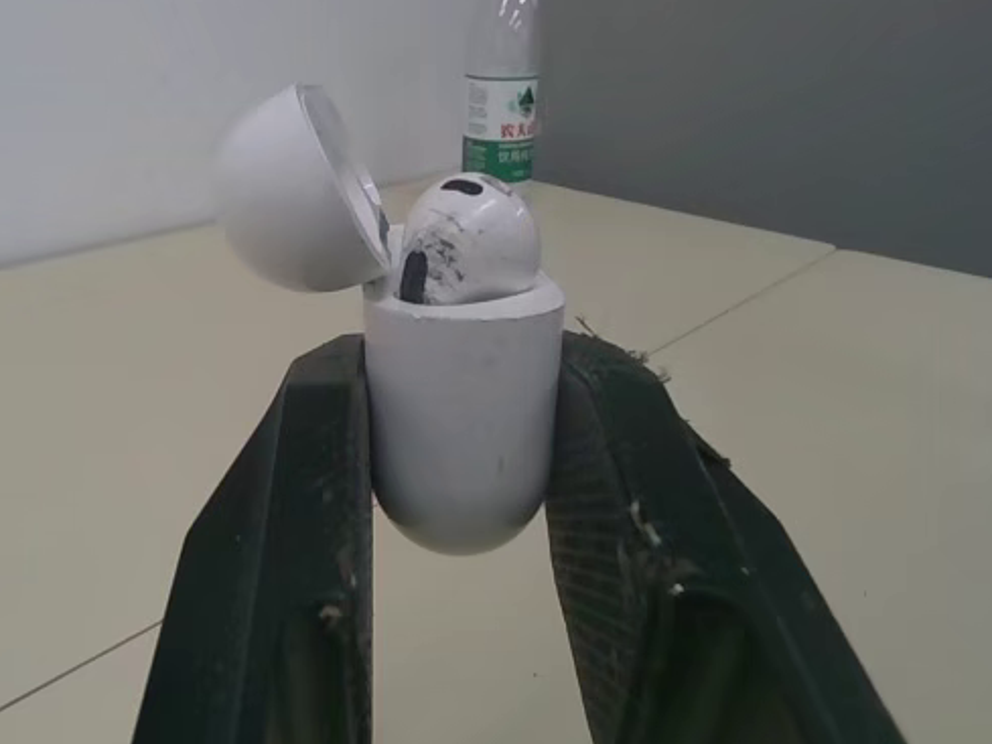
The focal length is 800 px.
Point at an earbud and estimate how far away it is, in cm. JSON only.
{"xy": [471, 242], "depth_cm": 7.7}
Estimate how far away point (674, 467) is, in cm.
6.7
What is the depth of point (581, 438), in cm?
7.5
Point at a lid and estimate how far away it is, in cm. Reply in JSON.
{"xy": [299, 211], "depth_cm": 7.6}
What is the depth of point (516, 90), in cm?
68.9
